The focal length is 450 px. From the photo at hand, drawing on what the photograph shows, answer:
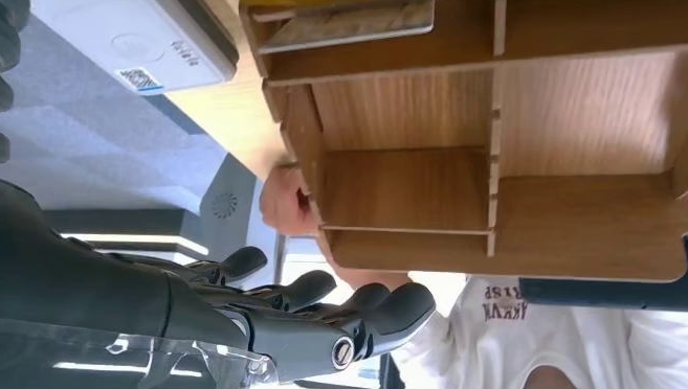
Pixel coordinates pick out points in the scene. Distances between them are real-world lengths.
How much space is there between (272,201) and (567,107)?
0.299 meters

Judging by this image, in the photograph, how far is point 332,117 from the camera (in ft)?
0.914

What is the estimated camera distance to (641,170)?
10.70 inches

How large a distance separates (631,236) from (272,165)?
0.335 meters

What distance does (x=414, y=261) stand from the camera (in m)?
0.283

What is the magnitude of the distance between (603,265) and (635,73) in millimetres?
104

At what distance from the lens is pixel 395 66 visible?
194 millimetres

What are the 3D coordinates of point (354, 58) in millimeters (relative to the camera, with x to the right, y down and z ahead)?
(4, -61, 201)

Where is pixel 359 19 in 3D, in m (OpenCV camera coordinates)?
(0.005, -0.062, 0.158)

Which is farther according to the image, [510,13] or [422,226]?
[422,226]

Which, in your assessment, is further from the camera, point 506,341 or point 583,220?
point 506,341

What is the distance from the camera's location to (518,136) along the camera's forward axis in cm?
26.8

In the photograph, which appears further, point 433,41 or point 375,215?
point 375,215

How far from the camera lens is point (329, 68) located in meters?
0.202

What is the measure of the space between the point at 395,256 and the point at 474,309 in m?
0.623

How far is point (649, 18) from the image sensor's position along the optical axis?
17.4cm

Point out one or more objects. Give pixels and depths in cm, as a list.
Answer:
- flat pale card (357, 22): 15.4 cm

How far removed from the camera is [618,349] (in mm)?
708
